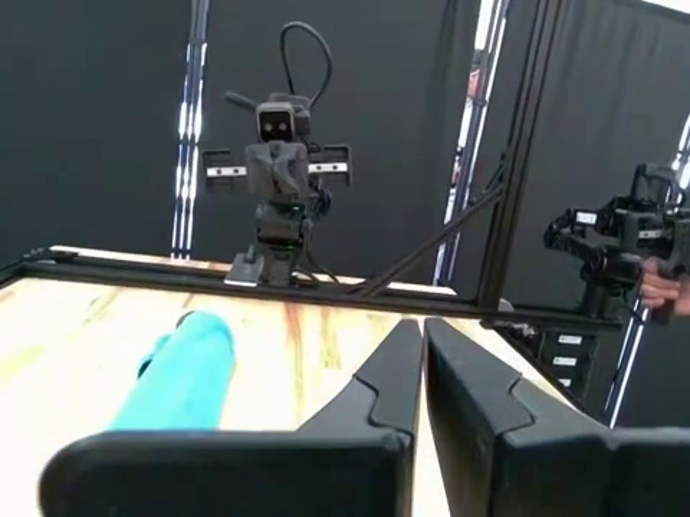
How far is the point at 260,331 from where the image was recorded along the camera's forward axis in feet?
2.119

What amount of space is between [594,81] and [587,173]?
27.0 cm

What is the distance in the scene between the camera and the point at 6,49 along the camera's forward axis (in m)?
1.151

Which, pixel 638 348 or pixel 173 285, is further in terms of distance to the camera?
pixel 638 348

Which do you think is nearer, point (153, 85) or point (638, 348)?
point (153, 85)

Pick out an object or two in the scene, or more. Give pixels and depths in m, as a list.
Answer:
- roll [186, 375]: 0.434 m

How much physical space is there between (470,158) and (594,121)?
0.437 meters

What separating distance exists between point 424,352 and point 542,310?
81.4 cm

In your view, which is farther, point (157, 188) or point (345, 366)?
point (157, 188)

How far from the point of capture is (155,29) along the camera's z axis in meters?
1.156

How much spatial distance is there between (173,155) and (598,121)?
1218 millimetres

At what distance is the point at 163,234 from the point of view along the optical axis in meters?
1.257

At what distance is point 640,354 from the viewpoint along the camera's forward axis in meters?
1.598

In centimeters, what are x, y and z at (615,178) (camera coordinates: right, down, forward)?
(85.3, -25.2, 139.5)

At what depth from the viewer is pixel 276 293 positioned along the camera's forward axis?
777mm

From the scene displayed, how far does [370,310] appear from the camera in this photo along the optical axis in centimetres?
78.2

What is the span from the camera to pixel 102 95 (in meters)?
1.182

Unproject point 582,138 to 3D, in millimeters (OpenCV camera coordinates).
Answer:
(723, -365, 1356)
